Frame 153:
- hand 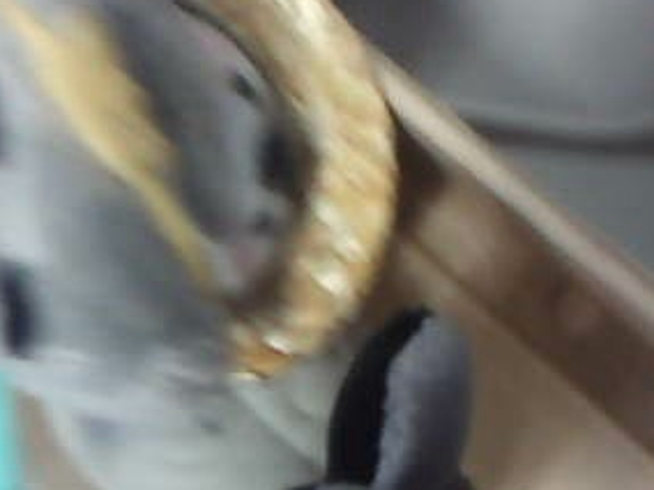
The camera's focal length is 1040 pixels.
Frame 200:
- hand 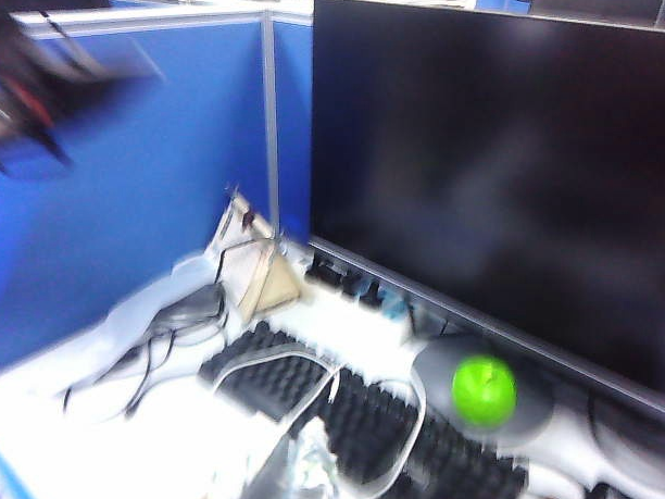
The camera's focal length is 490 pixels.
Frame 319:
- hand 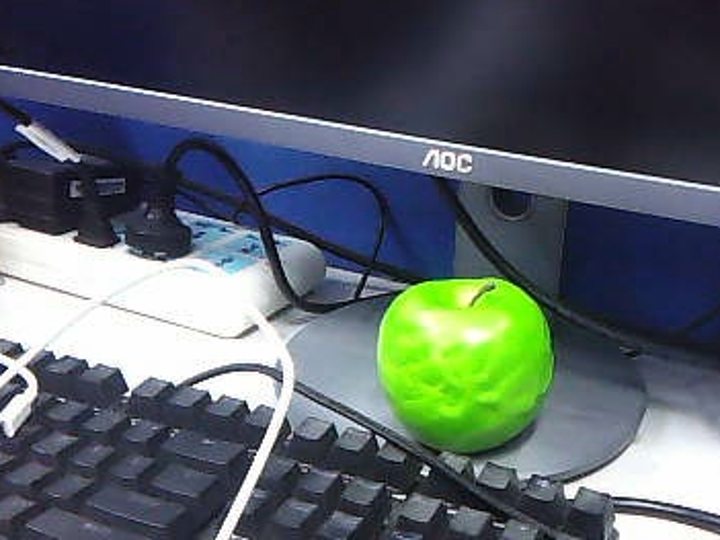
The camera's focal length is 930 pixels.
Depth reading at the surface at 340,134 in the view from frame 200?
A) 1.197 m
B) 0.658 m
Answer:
B) 0.658 m
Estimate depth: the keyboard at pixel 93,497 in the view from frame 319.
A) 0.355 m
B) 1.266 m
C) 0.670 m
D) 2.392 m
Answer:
A) 0.355 m
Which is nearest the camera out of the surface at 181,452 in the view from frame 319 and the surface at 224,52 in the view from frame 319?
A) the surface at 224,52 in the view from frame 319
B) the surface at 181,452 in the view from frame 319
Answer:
B) the surface at 181,452 in the view from frame 319
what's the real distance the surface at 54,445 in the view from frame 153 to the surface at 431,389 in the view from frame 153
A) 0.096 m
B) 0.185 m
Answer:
A) 0.096 m
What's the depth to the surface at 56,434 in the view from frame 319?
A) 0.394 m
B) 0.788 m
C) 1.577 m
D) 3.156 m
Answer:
A) 0.394 m
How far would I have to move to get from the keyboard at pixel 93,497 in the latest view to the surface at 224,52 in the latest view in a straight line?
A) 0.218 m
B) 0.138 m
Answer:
A) 0.218 m
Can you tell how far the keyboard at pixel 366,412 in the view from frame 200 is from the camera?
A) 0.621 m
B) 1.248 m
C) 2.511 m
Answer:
A) 0.621 m
